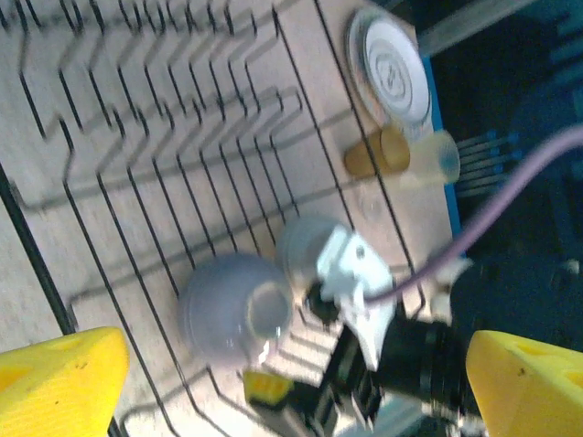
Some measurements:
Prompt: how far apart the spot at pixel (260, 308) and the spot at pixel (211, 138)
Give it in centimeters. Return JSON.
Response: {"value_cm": 20.7}

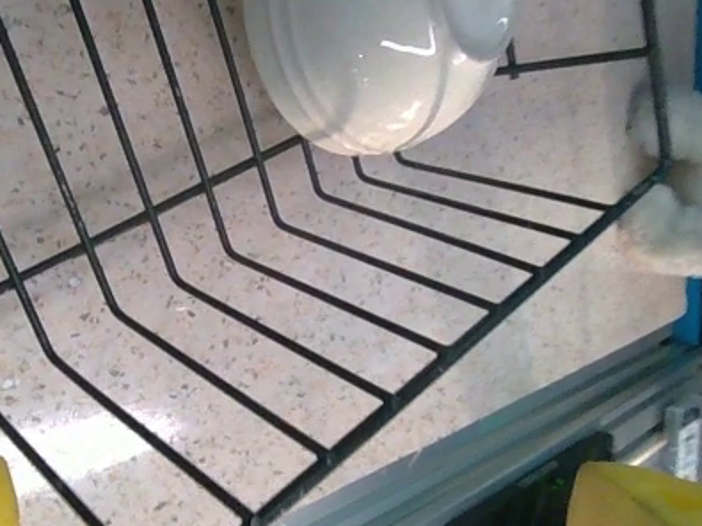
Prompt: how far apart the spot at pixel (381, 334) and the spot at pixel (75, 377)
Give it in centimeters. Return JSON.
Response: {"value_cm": 17.2}

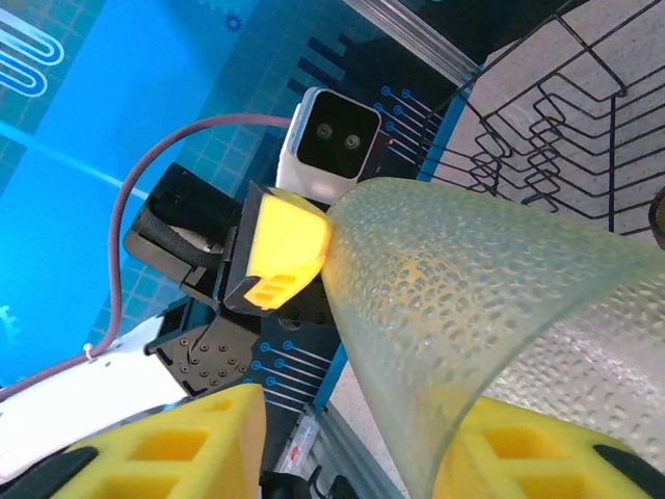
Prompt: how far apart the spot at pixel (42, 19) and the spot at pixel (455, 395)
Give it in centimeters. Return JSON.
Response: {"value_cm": 78.4}

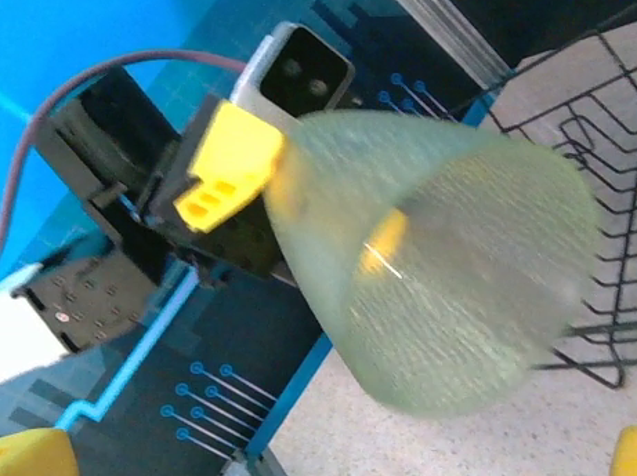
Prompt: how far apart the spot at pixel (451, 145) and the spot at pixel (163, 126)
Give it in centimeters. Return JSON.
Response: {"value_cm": 24.3}

